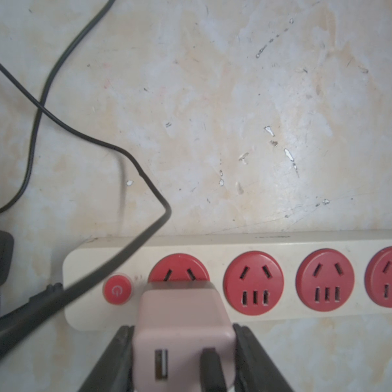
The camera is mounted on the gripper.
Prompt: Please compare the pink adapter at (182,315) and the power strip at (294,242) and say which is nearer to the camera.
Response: The pink adapter.

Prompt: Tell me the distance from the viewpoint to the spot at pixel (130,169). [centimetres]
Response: 14.7 centimetres.

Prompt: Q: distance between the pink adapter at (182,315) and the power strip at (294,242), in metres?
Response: 0.084 metres.

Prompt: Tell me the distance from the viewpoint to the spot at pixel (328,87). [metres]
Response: 0.168 metres.

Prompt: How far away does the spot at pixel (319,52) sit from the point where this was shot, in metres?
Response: 0.166 metres.

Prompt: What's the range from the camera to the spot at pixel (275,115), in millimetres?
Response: 162 millimetres.

